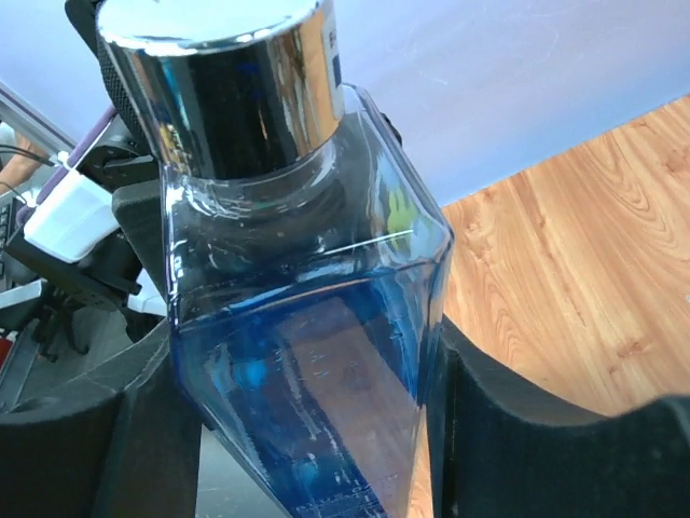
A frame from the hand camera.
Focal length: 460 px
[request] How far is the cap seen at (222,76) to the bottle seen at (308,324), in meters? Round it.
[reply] 0.05 m
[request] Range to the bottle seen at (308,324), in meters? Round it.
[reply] 0.10 m
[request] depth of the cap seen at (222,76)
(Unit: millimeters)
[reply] 86 mm
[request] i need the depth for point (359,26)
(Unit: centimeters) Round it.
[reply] 59 cm
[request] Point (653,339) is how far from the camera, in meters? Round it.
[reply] 0.49 m
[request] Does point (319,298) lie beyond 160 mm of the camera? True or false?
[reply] False
